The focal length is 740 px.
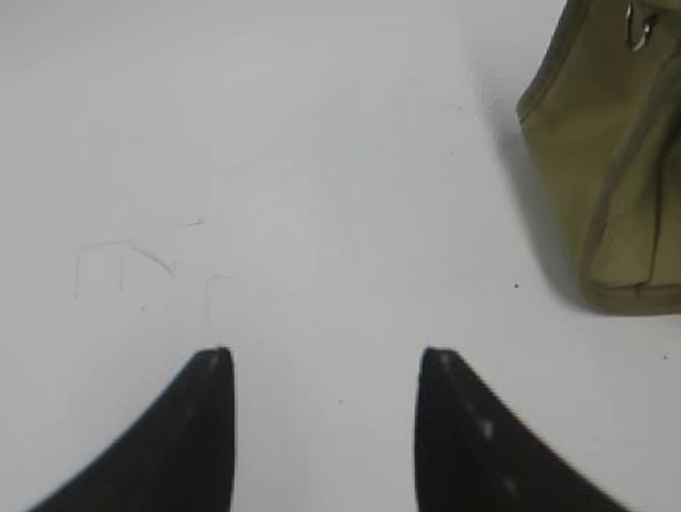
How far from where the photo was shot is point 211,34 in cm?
58.1

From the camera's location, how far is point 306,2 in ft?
1.993

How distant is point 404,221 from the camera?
0.463m

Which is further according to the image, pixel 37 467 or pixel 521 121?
pixel 521 121

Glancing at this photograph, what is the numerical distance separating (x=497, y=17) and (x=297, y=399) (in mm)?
367

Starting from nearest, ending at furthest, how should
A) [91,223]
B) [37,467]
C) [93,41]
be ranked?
[37,467] → [91,223] → [93,41]

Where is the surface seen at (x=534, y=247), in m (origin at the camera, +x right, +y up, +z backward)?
(0.116, 0.005, -0.452)

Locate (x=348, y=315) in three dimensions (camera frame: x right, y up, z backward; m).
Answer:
(0.005, -0.033, -0.421)

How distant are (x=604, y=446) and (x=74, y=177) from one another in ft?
1.150

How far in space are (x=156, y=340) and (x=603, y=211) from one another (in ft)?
0.796

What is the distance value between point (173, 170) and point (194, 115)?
55mm

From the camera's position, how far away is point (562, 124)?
17.34 inches

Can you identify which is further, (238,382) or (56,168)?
(56,168)

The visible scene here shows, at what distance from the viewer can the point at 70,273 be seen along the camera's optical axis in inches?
17.14

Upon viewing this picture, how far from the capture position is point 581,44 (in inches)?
15.16

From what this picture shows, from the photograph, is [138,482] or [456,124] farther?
[456,124]

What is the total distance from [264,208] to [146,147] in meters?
0.100

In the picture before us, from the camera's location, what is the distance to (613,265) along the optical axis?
40.1cm

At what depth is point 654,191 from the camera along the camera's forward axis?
37.9 centimetres

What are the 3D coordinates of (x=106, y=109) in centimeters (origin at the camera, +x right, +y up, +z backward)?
(-16.8, 10.5, -52.3)

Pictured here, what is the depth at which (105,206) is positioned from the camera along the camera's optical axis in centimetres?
46.7

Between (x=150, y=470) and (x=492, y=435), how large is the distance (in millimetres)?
40

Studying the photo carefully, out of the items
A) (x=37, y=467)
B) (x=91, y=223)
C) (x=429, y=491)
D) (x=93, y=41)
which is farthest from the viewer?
(x=93, y=41)
